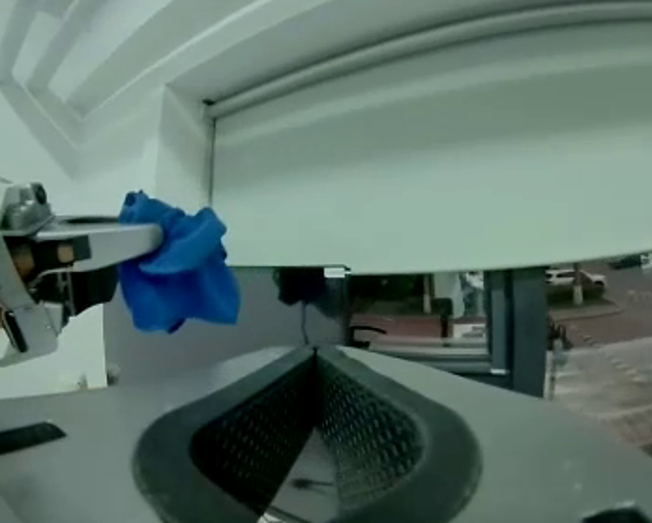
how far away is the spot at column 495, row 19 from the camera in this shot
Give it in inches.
18.9 inches
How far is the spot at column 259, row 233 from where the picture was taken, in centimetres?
85.5 centimetres
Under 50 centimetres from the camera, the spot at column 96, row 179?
no
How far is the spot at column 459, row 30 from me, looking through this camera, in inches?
20.7 inches
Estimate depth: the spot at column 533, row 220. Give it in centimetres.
53.5 centimetres
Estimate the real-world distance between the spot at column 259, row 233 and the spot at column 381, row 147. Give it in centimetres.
44.2 centimetres
